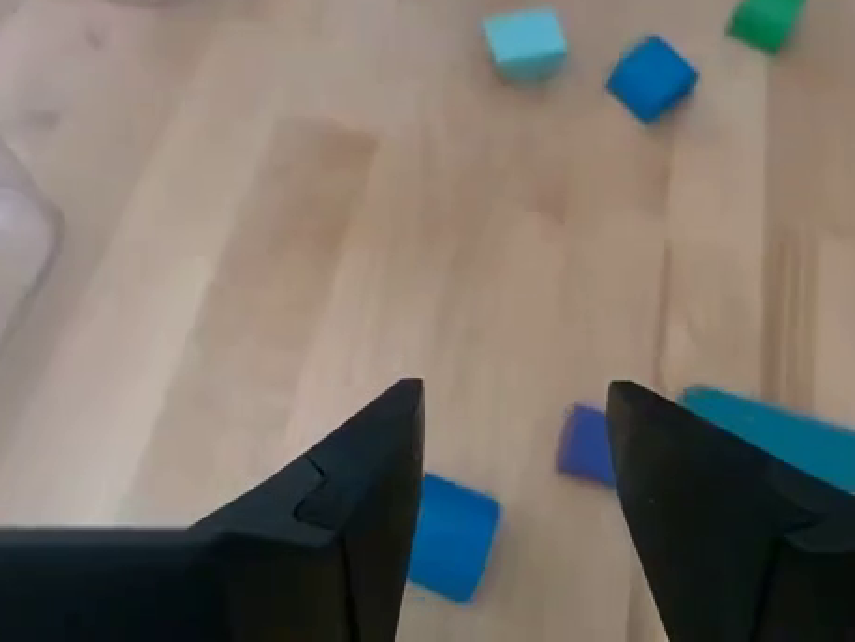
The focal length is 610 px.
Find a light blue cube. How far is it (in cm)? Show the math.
Location: (522, 32)
Edge pixels: (516, 12), (539, 81)
Size in pixels = sqrt((539 - 516)^2 + (81 - 12)^2) = 73 px
Real size: about 3.5 cm
Depth = focal length * real size / size in pixels = 610 * 3.5 / 73 = 29.2 cm
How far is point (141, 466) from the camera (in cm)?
22.2
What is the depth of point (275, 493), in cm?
6.8
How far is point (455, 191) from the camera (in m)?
0.277
